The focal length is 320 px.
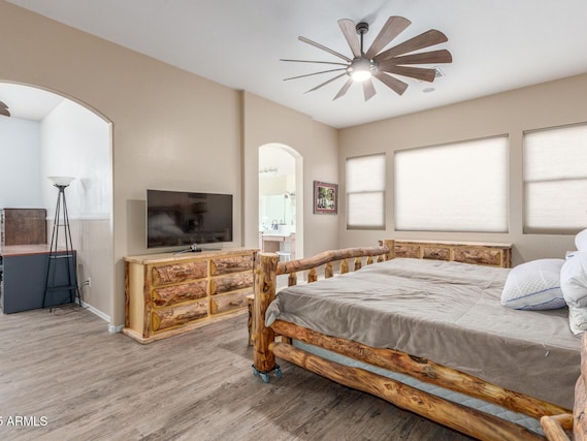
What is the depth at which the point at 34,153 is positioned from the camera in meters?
6.05

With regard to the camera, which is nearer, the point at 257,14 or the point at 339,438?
the point at 339,438

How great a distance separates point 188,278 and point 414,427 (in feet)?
8.39

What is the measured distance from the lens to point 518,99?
4348 millimetres

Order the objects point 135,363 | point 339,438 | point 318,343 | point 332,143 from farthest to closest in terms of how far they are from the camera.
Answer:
point 332,143 > point 135,363 > point 318,343 > point 339,438

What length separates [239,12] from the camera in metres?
2.84

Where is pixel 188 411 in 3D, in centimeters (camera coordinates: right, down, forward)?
(-68, 124, 207)

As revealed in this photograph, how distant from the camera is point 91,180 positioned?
13.8 feet

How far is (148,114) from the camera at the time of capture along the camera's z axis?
368 cm

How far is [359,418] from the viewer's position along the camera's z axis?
6.42ft

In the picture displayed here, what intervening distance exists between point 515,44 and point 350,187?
3.54 meters

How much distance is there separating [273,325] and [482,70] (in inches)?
154

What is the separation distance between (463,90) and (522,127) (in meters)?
0.96

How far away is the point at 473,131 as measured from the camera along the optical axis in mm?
4769

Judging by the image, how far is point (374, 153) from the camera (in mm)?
5930

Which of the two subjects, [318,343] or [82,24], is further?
[82,24]

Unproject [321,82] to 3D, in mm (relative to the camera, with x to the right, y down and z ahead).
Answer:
(383, -1879, 4290)

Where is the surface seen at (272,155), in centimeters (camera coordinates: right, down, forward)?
(-48, -155, 760)

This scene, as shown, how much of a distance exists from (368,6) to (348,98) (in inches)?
84.0

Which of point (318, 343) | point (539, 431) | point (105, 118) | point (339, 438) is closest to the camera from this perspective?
point (539, 431)

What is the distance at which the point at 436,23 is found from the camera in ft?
9.57

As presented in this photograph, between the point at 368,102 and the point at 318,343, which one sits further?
the point at 368,102

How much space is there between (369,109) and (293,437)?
15.9 ft
